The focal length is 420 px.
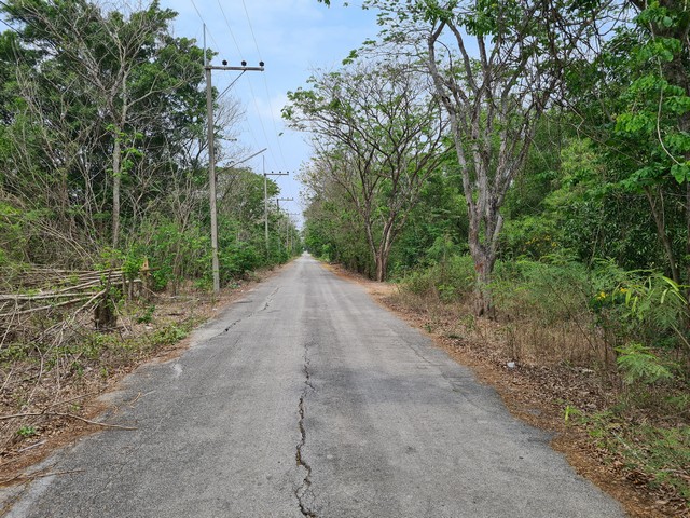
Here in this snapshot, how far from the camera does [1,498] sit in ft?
9.67

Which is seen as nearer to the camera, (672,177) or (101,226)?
(672,177)

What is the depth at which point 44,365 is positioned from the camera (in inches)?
217

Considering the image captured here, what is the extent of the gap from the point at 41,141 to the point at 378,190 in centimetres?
1790

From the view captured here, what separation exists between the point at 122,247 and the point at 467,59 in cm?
1065

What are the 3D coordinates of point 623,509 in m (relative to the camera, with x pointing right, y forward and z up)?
(1.86, 2.77, -1.67)

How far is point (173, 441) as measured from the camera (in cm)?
376

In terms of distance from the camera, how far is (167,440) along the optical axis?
3.78 meters

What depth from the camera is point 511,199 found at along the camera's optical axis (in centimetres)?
1008

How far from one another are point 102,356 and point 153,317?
3666 mm

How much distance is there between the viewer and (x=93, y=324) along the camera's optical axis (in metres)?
7.70

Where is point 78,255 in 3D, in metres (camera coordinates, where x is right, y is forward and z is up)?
(-5.79, 9.02, 0.08)

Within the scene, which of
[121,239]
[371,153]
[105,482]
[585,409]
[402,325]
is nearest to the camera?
[105,482]

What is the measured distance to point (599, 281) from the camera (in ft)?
16.0

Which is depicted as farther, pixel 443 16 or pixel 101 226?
pixel 101 226

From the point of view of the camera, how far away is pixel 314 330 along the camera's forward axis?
29.8 feet

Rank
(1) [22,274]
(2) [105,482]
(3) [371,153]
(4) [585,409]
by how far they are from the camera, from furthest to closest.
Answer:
(3) [371,153]
(1) [22,274]
(4) [585,409]
(2) [105,482]

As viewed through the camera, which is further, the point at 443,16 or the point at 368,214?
the point at 368,214

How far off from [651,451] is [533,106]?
6532mm

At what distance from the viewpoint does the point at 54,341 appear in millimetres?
5473

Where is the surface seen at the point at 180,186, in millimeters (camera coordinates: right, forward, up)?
(-7757, 19609, 3433)

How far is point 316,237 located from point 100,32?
99.4 feet

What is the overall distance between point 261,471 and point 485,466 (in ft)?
5.84
